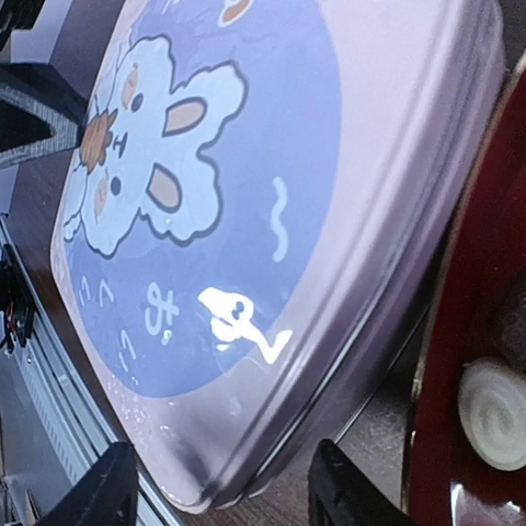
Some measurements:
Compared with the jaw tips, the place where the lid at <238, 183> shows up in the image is higher.
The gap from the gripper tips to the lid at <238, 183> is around 0.07m.
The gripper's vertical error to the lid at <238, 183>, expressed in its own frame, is 0.07m up.
